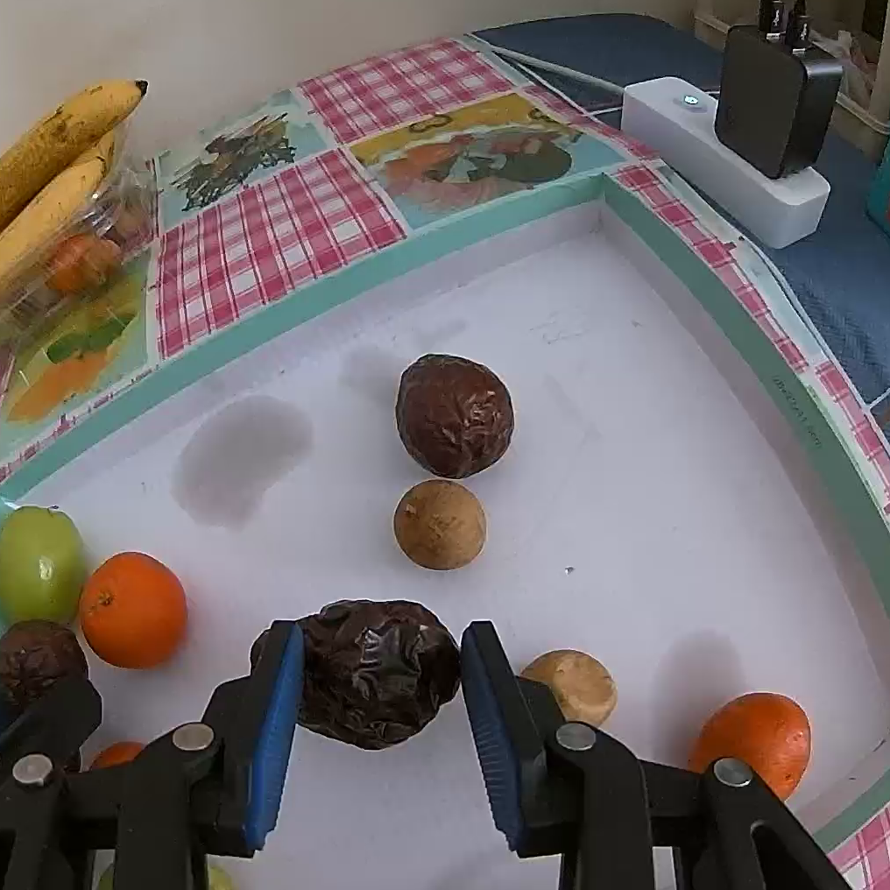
### Before I do anything, I need to know how wide the small brown fruit at x=439, y=526 is. I need it in cm. Number only.
2.6

### What's the range from the camera to the tray at x=643, y=423 in cm? Number only.
15.9

### Work out how far the small brown fruit at x=439, y=526 is from the orange at x=752, y=741. I need it in cm. Number only.
10.2

### Which one is farther, camera-wise: the white power strip at x=724, y=155 or the small brown fruit at x=439, y=526?
white power strip

